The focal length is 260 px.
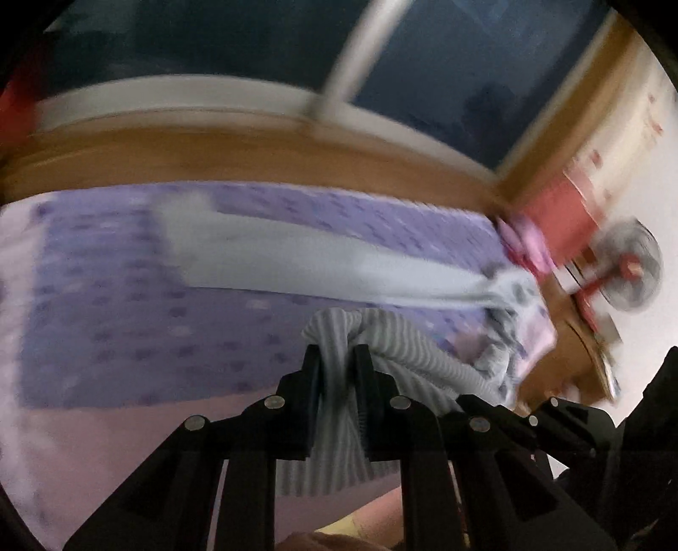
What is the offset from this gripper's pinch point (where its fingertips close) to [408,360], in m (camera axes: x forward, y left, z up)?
(0.010, -0.039, -0.008)

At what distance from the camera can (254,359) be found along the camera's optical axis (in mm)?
220

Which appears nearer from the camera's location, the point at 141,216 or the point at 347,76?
the point at 141,216

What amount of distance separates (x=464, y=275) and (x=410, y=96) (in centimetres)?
37.8

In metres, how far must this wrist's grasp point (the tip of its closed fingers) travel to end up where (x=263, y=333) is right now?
0.13

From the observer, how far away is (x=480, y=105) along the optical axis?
475 mm

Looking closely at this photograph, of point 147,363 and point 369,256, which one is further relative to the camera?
point 369,256

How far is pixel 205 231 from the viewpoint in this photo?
0.27 meters

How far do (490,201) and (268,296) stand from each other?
28.08 inches

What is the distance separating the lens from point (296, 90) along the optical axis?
34.5cm

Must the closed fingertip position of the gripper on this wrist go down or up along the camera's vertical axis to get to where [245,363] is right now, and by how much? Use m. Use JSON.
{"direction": "down", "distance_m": 0.035}

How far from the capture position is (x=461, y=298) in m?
0.40

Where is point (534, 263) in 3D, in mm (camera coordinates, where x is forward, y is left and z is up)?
(618, -575, 65)

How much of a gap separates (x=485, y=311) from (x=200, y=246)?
0.45m

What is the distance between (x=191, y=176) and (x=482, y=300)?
50.6 centimetres

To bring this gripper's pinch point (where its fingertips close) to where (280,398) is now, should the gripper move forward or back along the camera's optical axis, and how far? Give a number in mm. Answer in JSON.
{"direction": "back", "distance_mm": 50}

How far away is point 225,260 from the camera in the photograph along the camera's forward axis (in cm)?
26.4

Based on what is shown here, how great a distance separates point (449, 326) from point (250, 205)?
32.3 centimetres

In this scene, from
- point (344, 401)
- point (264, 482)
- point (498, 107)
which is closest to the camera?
point (264, 482)

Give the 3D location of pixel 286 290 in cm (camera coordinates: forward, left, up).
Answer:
(27.7, 5.9, -0.5)

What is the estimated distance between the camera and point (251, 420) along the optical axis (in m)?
0.07

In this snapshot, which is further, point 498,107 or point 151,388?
point 498,107

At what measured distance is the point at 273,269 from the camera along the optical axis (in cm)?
28.4

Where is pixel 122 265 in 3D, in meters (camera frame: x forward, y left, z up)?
(0.203, 0.231, 0.022)

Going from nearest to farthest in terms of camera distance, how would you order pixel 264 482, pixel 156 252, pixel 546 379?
1. pixel 264 482
2. pixel 156 252
3. pixel 546 379

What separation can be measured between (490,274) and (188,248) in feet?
1.86

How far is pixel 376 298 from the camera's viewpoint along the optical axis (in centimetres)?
32.5
